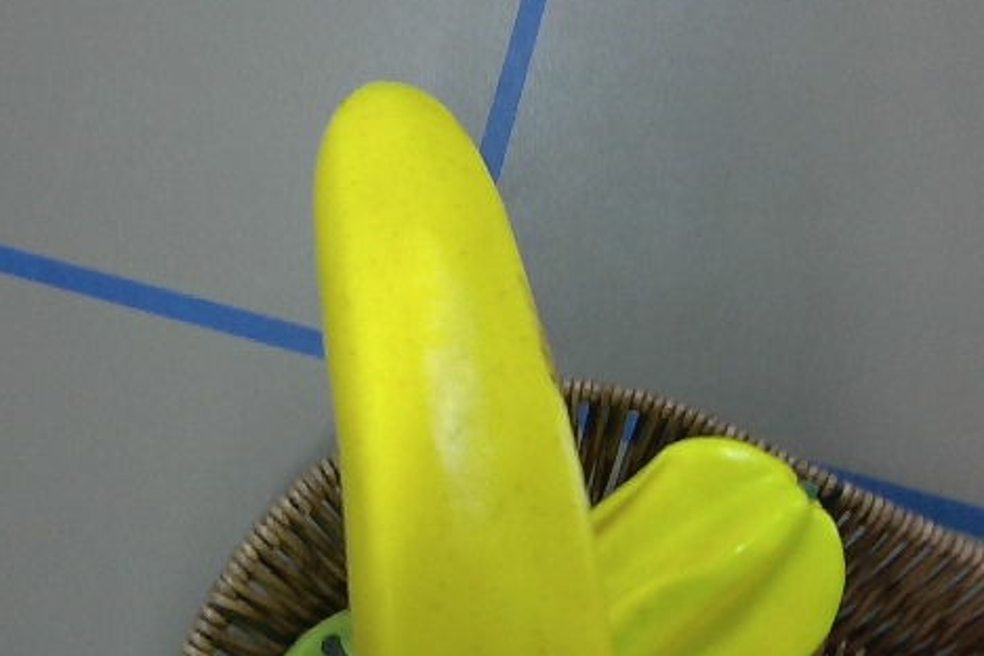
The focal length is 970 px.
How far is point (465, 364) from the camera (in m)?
0.136
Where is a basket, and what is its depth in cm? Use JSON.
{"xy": [940, 619], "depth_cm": 28.4}
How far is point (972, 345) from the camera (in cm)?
33.5
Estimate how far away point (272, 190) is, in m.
0.351
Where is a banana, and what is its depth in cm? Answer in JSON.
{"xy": [482, 644], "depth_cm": 12.1}
